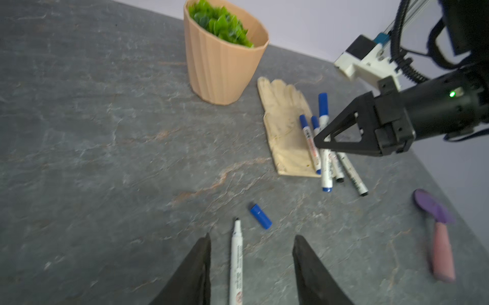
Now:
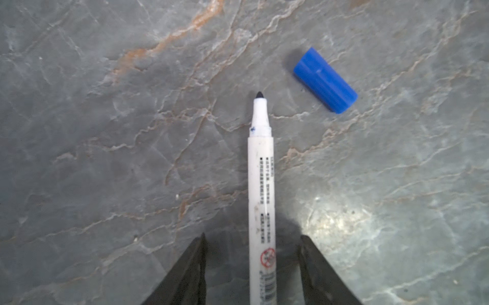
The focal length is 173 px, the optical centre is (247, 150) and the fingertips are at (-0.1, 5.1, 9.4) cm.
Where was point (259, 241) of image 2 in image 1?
[236, 287]
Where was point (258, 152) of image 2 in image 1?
[236, 243]
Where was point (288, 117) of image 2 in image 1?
[247, 229]
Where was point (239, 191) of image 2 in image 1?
[225, 264]
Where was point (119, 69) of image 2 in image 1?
[176, 199]
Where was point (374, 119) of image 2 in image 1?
[279, 233]
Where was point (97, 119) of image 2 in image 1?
[160, 222]
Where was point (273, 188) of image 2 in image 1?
[242, 261]
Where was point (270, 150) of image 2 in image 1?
[241, 243]
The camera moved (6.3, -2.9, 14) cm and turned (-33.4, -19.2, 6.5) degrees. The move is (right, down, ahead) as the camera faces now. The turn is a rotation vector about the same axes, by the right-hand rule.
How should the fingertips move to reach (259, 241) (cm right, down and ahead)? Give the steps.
Match in image 1: (236, 287)
Lens distortion: small, but non-square pixels can throw off triangulation
Depth ≈ 8.7 cm
Right of the camera ≈ 0.6 cm
Down from the camera ≈ 4.3 cm
Offset = (right, down, depth) − fingertips = (0.6, 4.3, 8.7) − (-0.1, 5.1, 9.4) = (0.7, -0.8, -0.7) cm
Between the fingers? maybe
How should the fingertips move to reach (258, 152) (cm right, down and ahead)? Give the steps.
Match in image 1: (236, 243)
Lens distortion: small
With the camera's turn undone = (236, 243) rotated by (33.4, 19.2, -6.5) degrees = (299, 132)
Parallax in x = 299 − 258 = 41 px
Pixels from centre = 299 − 247 = 52 px
Depth = (focal length × move right − pixels from centre × move ahead) / parallax = (173 × 6.3 − 52 × 14) / 41 = (1089.9 − 728) / 41 = 361.9 / 41 = 8.8 cm
Right of the camera = (x − centre x) × depth / focal length = (258 − 247) × 8.8 / 173 = 0.6 cm
Down from the camera = (y − centre y) × depth / focal length = (152 − 150) × 8.8 / 173 = 0.1 cm
Offset = (right, down, depth) − fingertips = (0.6, 0.1, 8.8) − (-0.1, 5.1, 9.4) = (0.7, -5.0, -0.6) cm
Between the fingers? no
